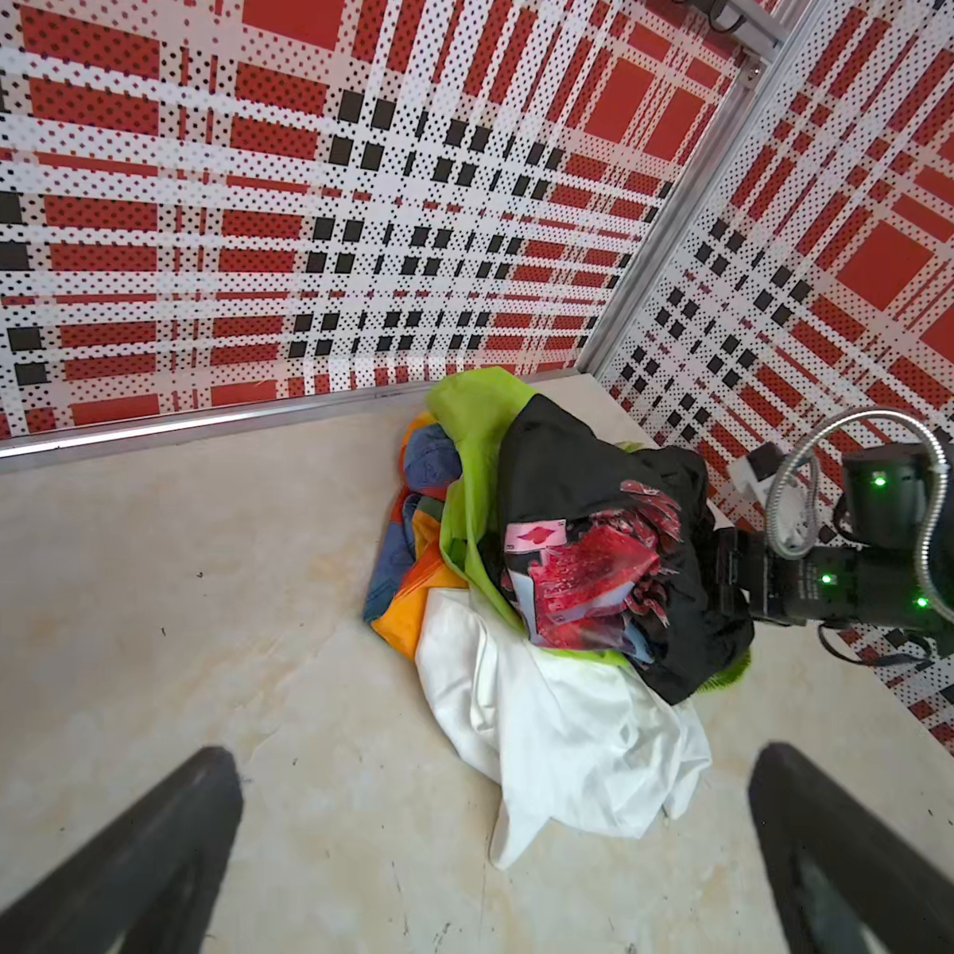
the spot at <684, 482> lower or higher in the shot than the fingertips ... higher
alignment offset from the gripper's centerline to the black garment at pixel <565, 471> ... 61 mm right, 97 mm down
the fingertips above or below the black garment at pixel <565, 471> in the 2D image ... below
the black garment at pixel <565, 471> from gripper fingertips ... 327 mm
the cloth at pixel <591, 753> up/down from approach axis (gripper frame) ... 279 mm down
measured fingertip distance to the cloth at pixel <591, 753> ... 362 mm
